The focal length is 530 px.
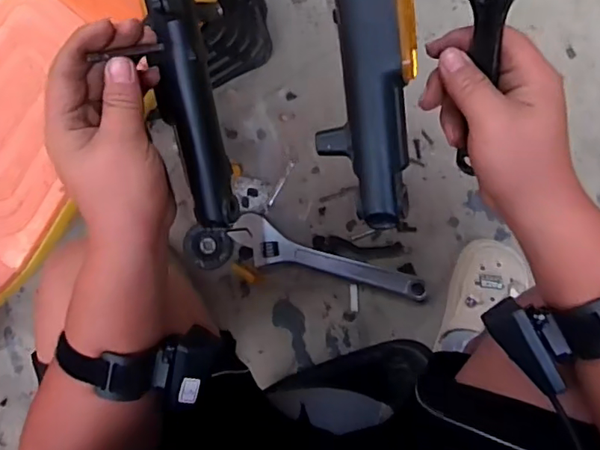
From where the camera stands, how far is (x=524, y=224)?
36.2 centimetres

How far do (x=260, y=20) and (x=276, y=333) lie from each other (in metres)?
0.53

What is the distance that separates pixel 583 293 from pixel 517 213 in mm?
68

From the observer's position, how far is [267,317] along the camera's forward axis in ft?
3.10

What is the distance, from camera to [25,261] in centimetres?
70.6

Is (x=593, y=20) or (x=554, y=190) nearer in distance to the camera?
(x=554, y=190)

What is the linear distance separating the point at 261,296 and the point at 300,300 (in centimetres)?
7.1

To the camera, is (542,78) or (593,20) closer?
(542,78)

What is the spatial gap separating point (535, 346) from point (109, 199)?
0.31m

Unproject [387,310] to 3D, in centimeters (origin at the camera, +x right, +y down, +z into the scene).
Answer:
(15.2, 15.0, 94.3)

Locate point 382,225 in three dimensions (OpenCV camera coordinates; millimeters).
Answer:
(51, 0, 336)

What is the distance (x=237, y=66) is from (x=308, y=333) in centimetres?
47.5

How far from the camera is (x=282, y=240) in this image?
0.93m

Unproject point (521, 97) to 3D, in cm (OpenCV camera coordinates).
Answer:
(13.8, -8.0, 34.3)

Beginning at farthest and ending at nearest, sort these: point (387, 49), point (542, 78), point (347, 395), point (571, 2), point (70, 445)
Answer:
point (571, 2), point (347, 395), point (70, 445), point (542, 78), point (387, 49)

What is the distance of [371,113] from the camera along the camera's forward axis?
1.058ft

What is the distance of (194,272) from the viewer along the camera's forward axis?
3.069 ft

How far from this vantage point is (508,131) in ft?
1.12

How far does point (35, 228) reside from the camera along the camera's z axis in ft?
2.31

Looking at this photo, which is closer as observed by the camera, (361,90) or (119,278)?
(361,90)

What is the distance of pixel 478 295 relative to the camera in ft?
2.77

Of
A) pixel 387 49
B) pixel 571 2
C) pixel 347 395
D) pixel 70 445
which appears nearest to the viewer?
pixel 387 49

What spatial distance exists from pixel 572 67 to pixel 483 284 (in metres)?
0.40
